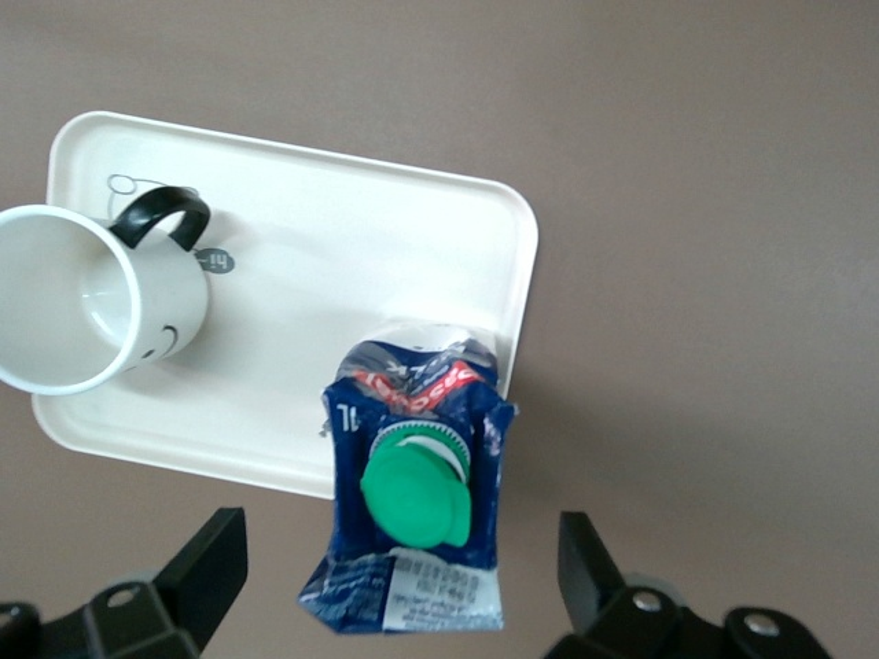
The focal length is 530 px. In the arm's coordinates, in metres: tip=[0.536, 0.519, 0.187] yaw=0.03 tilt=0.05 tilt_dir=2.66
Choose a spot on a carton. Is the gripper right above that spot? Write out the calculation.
Carton: at (419, 482)
Spot straight below the gripper: (407, 525)
Gap right in the picture ~ 0.004 m
Gap up in the picture ~ 0.016 m
Picture right, in the arm's axes = (cos(yaw), sin(yaw)) = (cos(0.03), sin(0.03)) = (1.000, 0.030)
Picture up, in the arm's axes = (-sin(yaw), cos(yaw)) = (-0.030, 1.000)
Move = gap right * picture right + gap up * picture up = 0.004 * (1.000, 0.030) + 0.016 * (-0.030, 1.000) = (0.004, 0.016) m
Target = tip + move = (0.536, 0.519) + (0.004, 0.016) = (0.540, 0.535) m
Distance to move = sqrt(0.004**2 + 0.016**2) = 0.016 m
Lined up (within 0.02 m)? 0.016 < 0.02, so yes
